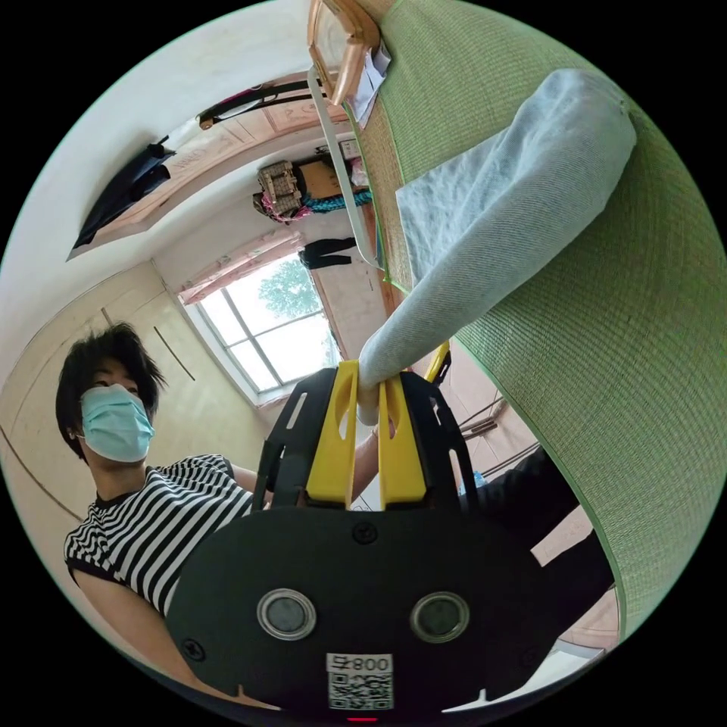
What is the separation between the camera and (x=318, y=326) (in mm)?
3432

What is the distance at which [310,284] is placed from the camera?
2915 millimetres

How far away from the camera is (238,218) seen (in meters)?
1.95

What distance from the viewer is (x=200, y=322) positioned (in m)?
2.80

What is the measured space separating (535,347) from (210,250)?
335.5 cm

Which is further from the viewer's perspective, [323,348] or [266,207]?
[323,348]

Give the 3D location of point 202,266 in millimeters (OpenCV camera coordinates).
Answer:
(-2284, -1421, 2207)

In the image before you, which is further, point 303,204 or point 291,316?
point 291,316

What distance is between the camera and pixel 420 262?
0.38m

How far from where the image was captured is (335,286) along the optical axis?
278.7cm

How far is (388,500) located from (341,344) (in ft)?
11.27

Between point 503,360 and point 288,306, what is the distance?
332.9 cm

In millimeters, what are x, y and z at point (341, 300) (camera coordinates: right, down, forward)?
(-390, -997, 2932)

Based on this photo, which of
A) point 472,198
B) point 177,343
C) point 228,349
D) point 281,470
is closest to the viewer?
point 281,470

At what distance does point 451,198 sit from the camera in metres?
0.22

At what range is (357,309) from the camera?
10.034 ft

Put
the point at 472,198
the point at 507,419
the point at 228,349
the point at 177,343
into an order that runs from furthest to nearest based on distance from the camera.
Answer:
the point at 228,349, the point at 177,343, the point at 507,419, the point at 472,198

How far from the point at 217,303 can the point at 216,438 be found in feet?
7.01

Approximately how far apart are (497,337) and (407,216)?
0.899 ft

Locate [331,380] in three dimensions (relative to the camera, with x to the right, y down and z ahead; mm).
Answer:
(-18, 5, 102)

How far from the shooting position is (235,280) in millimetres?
2440

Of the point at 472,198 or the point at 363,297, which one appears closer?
the point at 472,198

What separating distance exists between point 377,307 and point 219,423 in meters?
3.13
